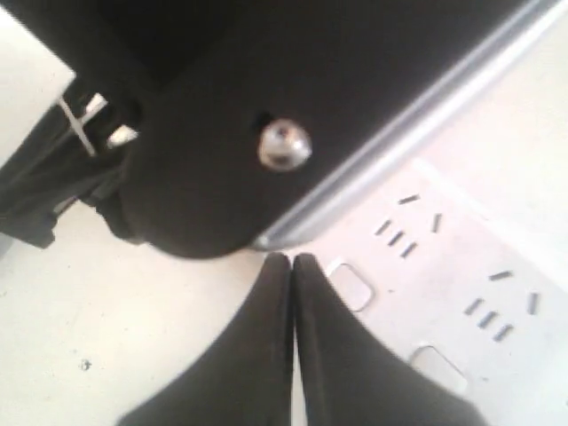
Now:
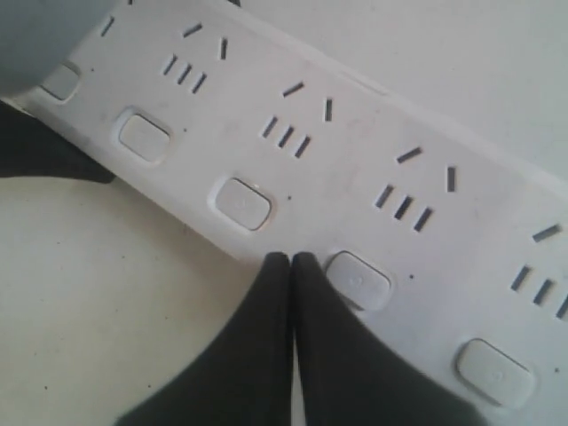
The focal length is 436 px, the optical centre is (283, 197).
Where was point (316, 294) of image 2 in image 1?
on the gripper
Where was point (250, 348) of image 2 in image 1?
on the gripper
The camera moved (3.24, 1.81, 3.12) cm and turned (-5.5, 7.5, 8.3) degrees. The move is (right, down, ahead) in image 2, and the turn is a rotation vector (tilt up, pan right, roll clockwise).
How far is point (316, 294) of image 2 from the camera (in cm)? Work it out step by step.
Match in image 1: it moves with the camera, so can't triangulate
Depth by eye: about 9.5 cm
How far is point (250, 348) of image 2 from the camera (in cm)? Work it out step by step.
Match in image 1: it moves with the camera, so can't triangulate
Depth by eye: about 8.1 cm
